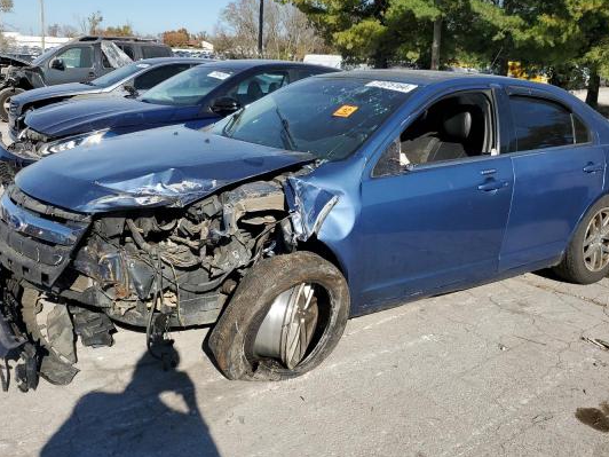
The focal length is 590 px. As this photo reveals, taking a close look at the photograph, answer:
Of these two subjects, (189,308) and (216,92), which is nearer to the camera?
(189,308)

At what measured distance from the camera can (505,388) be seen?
3.26m

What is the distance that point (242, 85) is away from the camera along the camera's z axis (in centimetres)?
691

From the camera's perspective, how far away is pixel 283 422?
2.90 m

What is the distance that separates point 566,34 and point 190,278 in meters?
18.1

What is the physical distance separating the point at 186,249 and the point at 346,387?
1152 mm

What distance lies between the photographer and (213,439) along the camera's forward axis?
2761 mm

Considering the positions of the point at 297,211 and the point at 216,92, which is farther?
the point at 216,92

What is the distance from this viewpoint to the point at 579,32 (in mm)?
18150

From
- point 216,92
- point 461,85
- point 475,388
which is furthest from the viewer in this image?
point 216,92

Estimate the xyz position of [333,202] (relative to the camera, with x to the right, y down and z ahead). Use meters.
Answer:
(0.16, -0.14, 3.18)

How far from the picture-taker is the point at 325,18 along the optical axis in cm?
2581

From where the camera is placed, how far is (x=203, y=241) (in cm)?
312

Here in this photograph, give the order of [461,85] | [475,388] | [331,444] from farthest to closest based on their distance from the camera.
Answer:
[461,85] > [475,388] > [331,444]

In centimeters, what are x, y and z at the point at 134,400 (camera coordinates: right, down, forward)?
(-87, 88, 305)

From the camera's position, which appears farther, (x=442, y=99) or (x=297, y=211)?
(x=442, y=99)

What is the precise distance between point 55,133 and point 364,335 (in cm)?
366

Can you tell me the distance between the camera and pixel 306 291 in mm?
3273

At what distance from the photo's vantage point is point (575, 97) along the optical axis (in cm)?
469

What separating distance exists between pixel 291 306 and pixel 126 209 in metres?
1.00

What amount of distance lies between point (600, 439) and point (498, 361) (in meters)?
0.79

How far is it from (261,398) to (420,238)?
4.29 ft

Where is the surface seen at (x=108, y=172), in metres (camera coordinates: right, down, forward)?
(-1.03, -0.30, 3.12)
